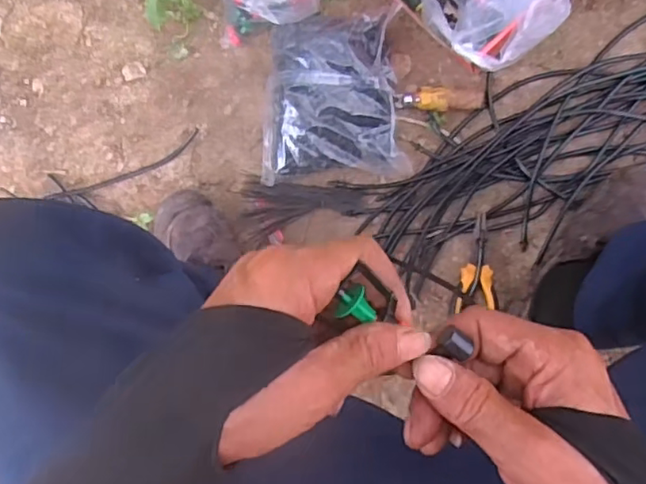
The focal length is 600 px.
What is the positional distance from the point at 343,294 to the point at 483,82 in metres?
0.58

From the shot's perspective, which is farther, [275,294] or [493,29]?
[493,29]

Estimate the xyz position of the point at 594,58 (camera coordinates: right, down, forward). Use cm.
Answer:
(33.8, -22.9, 74.1)

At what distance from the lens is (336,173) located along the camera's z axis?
2.603 feet

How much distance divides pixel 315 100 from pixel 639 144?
1.306ft

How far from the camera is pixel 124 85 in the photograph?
83.1 cm

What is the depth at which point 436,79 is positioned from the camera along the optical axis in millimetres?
775

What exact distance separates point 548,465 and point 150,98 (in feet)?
2.38

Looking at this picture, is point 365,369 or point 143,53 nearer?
point 365,369

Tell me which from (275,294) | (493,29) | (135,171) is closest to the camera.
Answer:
(275,294)

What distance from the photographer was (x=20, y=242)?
1.038 feet

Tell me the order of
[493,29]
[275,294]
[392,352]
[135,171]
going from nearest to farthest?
1. [275,294]
2. [392,352]
3. [493,29]
4. [135,171]

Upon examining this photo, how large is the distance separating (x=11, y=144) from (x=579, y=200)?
746mm

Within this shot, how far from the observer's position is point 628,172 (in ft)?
2.28

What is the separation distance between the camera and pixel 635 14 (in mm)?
735

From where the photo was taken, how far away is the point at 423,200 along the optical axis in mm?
763

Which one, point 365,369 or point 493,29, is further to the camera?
point 493,29

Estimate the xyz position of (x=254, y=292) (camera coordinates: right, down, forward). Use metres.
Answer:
(-0.026, 0.019, 0.229)

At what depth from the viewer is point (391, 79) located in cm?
75.9

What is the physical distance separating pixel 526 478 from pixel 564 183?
1.845 feet

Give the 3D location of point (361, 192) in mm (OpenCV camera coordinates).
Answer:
(49, -63, 774)

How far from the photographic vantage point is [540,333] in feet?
0.86

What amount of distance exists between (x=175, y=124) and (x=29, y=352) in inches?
22.06
